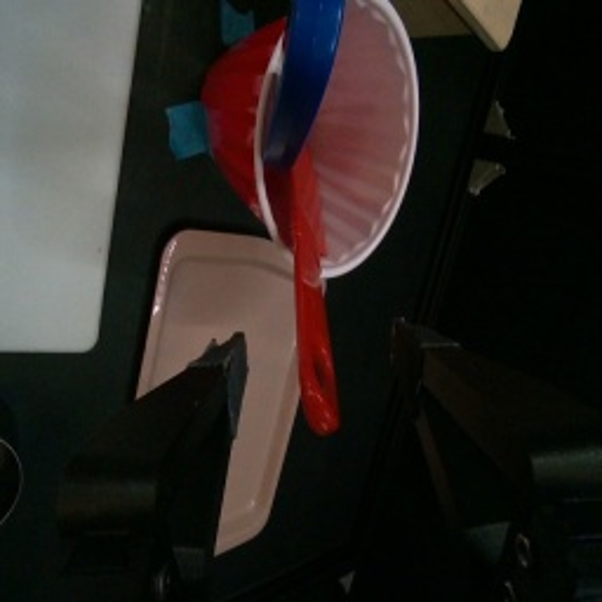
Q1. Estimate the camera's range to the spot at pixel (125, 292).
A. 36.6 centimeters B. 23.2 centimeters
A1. B

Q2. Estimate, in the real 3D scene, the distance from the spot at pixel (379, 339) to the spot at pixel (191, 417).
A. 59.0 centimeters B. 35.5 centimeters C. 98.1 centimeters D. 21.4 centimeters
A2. B

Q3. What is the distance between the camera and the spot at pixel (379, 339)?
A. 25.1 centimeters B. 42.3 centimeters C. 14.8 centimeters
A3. B

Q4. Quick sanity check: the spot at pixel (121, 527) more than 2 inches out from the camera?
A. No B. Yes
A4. B

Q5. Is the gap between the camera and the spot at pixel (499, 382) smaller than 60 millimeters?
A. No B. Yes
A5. A

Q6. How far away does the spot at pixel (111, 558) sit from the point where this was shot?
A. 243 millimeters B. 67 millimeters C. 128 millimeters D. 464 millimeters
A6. B

